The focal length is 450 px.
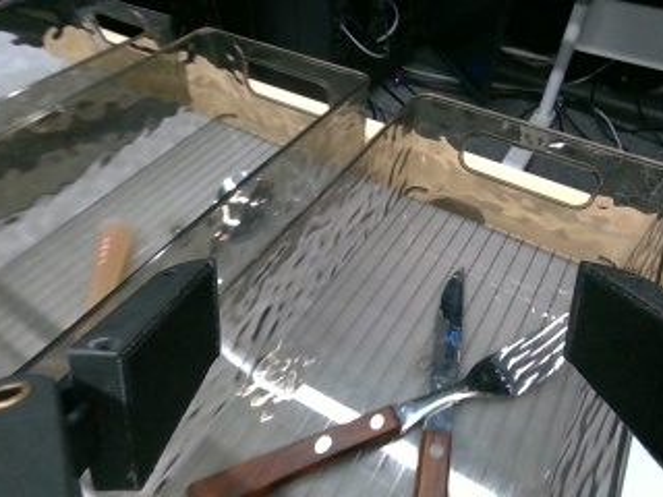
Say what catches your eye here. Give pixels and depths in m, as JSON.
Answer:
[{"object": "wood-handled steel fork", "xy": [365, 429], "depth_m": 0.208}, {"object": "ribbed smoky plastic bin", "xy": [570, 156], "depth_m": 0.252}]

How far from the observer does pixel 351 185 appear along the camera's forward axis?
0.25 metres

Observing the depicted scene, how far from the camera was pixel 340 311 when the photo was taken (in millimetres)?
265

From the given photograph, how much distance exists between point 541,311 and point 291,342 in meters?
0.15

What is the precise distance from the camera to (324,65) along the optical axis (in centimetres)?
31.0

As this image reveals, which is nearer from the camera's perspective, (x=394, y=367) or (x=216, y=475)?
(x=216, y=475)

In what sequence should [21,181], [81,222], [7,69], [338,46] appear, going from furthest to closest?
[338,46]
[7,69]
[81,222]
[21,181]

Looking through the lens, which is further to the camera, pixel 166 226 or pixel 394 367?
pixel 166 226

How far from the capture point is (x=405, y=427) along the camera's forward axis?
0.21 meters

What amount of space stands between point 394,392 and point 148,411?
7.05 inches

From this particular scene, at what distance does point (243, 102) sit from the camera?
378 mm

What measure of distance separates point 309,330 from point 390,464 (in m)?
0.08

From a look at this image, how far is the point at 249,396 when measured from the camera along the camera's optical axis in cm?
23.3

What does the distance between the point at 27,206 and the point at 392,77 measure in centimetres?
154.0

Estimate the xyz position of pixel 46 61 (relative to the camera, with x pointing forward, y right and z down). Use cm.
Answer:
(44.2, -27.5, -18.1)

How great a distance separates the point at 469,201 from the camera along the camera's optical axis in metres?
0.31

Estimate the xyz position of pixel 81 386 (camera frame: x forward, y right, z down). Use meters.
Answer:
(0.064, -0.035, 0.019)

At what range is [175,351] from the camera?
3.07 inches
